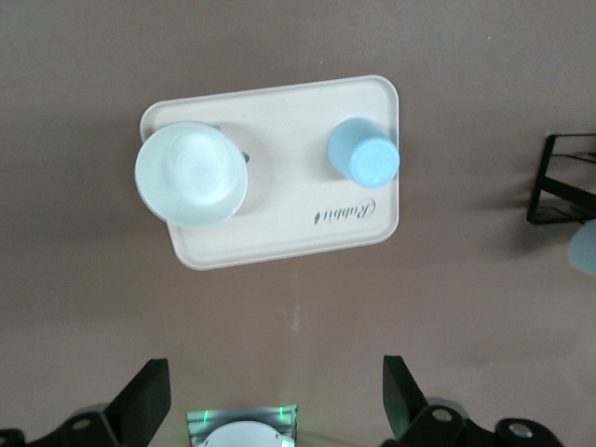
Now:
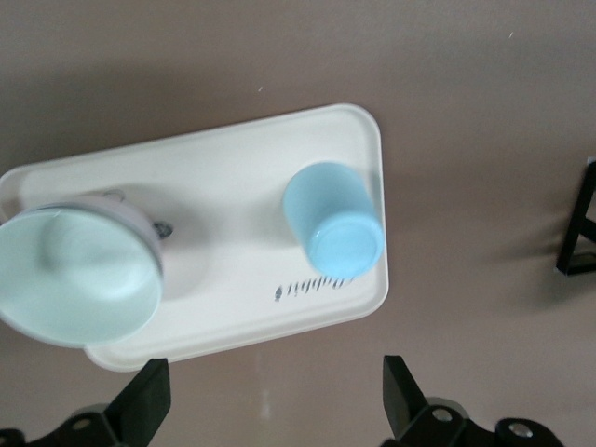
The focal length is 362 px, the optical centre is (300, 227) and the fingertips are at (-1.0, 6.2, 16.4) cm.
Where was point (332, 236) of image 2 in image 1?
[364, 155]
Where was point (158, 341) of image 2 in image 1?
[225, 249]
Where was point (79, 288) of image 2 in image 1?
[182, 193]
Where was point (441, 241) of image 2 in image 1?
[439, 188]
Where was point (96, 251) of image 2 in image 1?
[199, 167]
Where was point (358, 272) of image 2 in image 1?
[381, 182]
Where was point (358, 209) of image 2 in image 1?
[383, 136]
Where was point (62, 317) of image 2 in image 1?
[173, 208]
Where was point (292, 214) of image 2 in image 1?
[335, 150]
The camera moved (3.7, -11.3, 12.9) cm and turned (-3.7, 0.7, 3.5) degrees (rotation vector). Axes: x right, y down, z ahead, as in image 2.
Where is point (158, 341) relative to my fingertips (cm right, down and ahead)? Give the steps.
Match in image 1: (225, 249)
Lens distortion: small
Corrected for the turn = (225, 249) rotated by (3.7, -0.7, -3.5) degrees = (221, 230)
Parallax in y = 230 - 341 = -111 px
Pixels from centre = 230 - 227 = 3 px
Depth = (focal length * move down - pixels from centre * move ahead) / parallax = (362 * (-11.3) - 3 * 12.9) / (-111) = (-4090.6 - 38.7) / (-111) = -4129.3 / (-111) = 37.2 cm
Right of the camera = (x - centre x) * depth / focal length = (158 - 300) * 37.2 / 362 = -14.6 cm
Down from the camera = (y - centre y) * depth / focal length = (341 - 227) * 37.2 / 362 = 11.7 cm
Offset = (right, down, depth) - fingertips = (-14.6, 11.7, 37.2) - (-1.0, 6.2, 16.4) = (-13.6, 5.5, 20.8) cm
Is that point where the fingertips would close? no
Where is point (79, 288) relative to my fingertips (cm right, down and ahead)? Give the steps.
Match in image 1: (182, 193)
Lens distortion: small
Corrected for the turn = (182, 193) rotated by (3.7, -0.7, -3.5) degrees = (174, 177)
Parallax in y = 177 - 288 = -111 px
Pixels from centre = 177 - 227 = -50 px
Depth = (focal length * move down - pixels from centre * move ahead) / parallax = (362 * (-11.3) - (-50) * 12.9) / (-111) = (-4090.6 - (-645)) / (-111) = -3445.6 / (-111) = 31.0 cm
Right of the camera ~ -19.2 cm
Down from the camera ~ 5.3 cm
Offset = (right, down, depth) - fingertips = (-19.2, 5.3, 31.0) - (-1.0, 6.2, 16.4) = (-18.2, -0.9, 14.6) cm
Is that point where the fingertips would close? no
